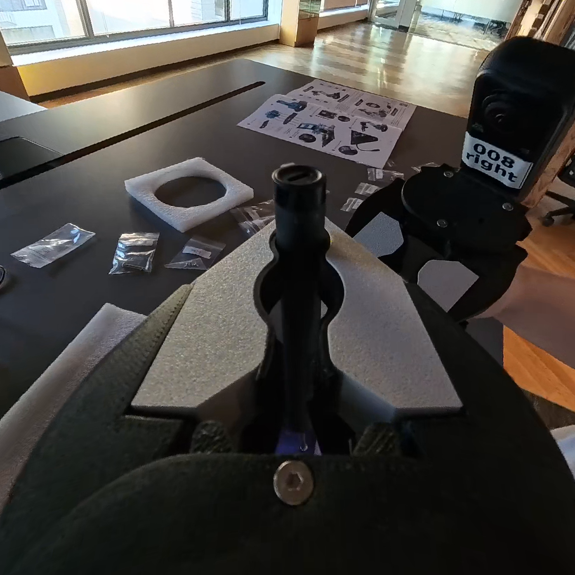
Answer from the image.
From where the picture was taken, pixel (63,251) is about 34.7cm away.
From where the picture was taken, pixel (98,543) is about 5.0cm away.
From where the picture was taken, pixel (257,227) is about 39.7cm away.
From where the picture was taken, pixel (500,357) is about 31.6cm away.
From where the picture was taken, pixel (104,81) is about 335.6cm away.
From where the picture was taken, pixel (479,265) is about 17.9cm away.
